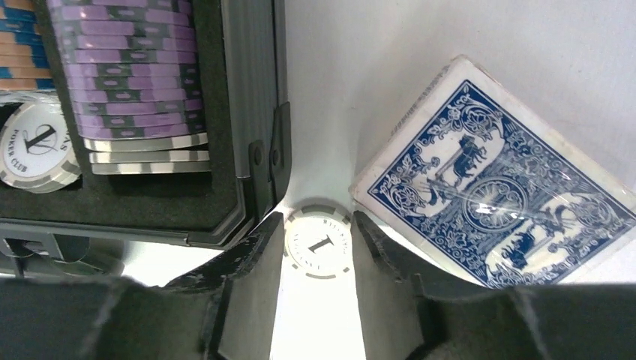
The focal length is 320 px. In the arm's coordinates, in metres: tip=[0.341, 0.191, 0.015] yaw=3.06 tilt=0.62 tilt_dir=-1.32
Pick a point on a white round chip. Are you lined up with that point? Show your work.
White round chip: pixel (316, 225)
Spot straight below the gripper: (321, 210)
Offset right in the picture ≈ -0.002 m
Offset up in the picture ≈ -0.008 m
Picture right, in the arm's axes = (cos(yaw), sin(yaw)) = (cos(3.06), sin(3.06)) = (-0.997, 0.082)
Picture up, in the arm's axes = (-sin(yaw), cos(yaw)) = (-0.082, -0.997)
Move = offset right * picture right + offset up * picture up = -0.002 * (-0.997, 0.082) + (-0.008) * (-0.082, -0.997) = (0.003, 0.008) m
Goal = tip + move = (0.341, 0.191) + (0.003, 0.008) = (0.344, 0.199) m
Distance to move = sqrt(0.003^2 + 0.008^2) = 0.009 m
Lined up (within 0.02 m)? 0.009 < 0.02, so yes
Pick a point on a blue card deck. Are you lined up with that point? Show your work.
Blue card deck: pixel (478, 181)
Spot straight below the gripper: (321, 210)
Offset right in the picture ≈ 0.063 m
Offset up in the picture ≈ 0.024 m
Picture right, in the arm's axes = (cos(yaw), sin(yaw)) = (cos(3.06), sin(3.06)) = (-0.997, 0.082)
Picture up, in the arm's axes = (-sin(yaw), cos(yaw)) = (-0.082, -0.997)
Move = offset right * picture right + offset up * picture up = 0.063 * (-0.997, 0.082) + 0.024 * (-0.082, -0.997) = (-0.065, -0.019) m
Goal = tip + move = (0.341, 0.191) + (-0.065, -0.019) = (0.276, 0.172) m
Distance to move = sqrt((-0.065)^2 + (-0.019)^2) = 0.068 m
Lined up (within 0.02 m)? 0.068 >= 0.02, so no
